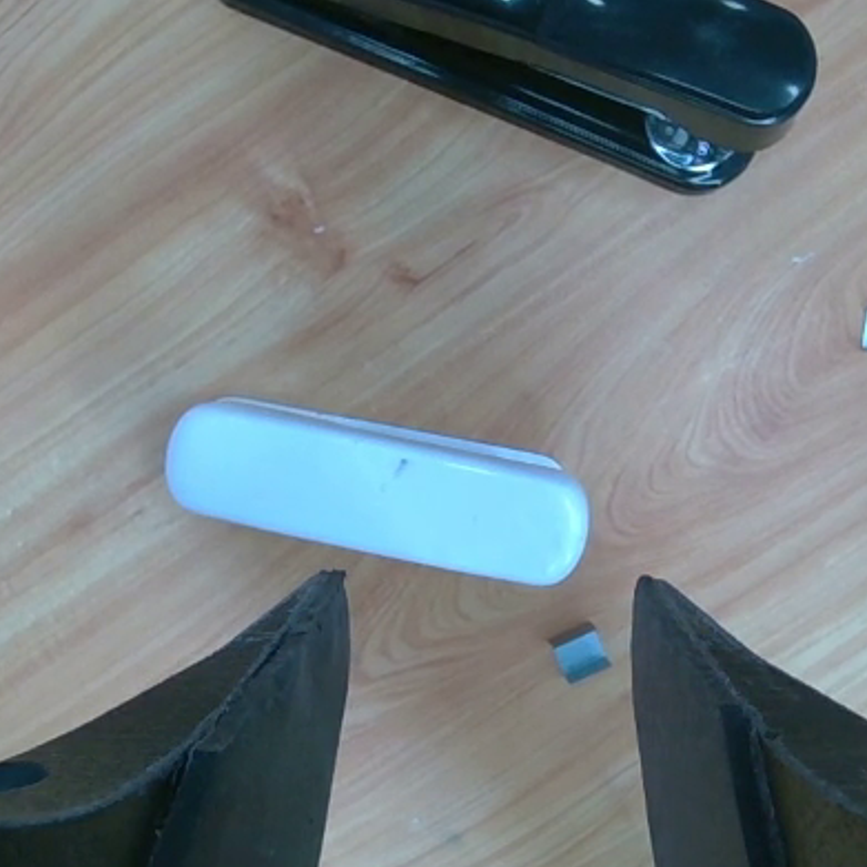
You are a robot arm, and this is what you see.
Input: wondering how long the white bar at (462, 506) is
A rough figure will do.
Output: The longest side of the white bar at (462, 506) is approximately 4 inches.
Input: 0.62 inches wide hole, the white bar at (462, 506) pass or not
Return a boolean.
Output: false
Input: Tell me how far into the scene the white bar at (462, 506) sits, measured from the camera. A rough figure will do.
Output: The range from the camera to the white bar at (462, 506) is 9 inches.
